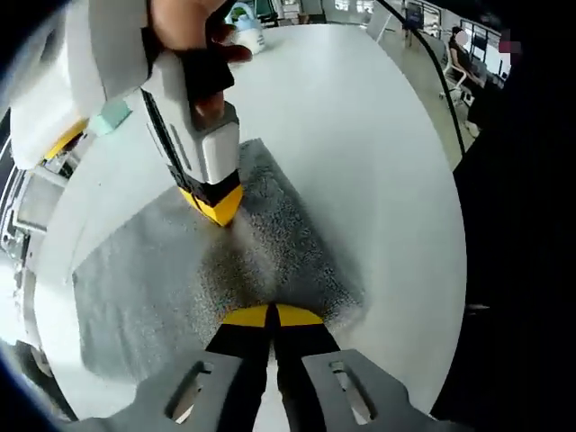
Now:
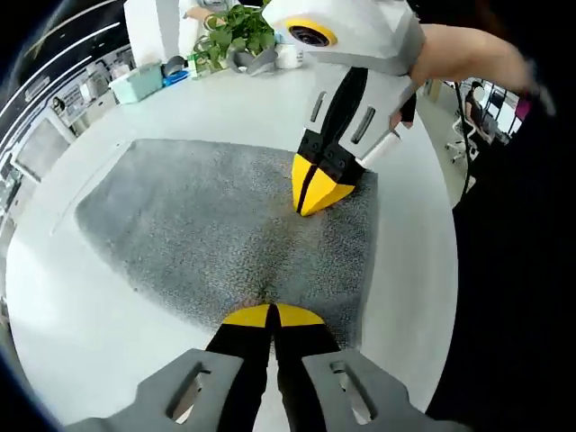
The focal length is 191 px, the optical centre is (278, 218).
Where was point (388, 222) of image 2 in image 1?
[369, 216]
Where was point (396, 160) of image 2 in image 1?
[376, 129]
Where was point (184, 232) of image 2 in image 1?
[154, 271]
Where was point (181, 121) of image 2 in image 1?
[147, 144]
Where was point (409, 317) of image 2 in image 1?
[399, 331]
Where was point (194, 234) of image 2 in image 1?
[161, 272]
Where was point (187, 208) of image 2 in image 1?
[153, 245]
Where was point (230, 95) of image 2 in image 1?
hidden
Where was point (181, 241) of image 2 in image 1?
[152, 281]
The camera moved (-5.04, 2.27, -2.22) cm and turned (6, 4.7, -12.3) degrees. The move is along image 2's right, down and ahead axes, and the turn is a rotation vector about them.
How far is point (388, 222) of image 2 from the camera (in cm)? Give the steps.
In image 1: (369, 216)
Lens distortion: too large to triangulate
Depth by eye ~ 16.4 cm
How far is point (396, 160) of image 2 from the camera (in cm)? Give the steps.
In image 1: (376, 129)
Lens distortion: too large to triangulate
Depth by eye ~ 22.0 cm
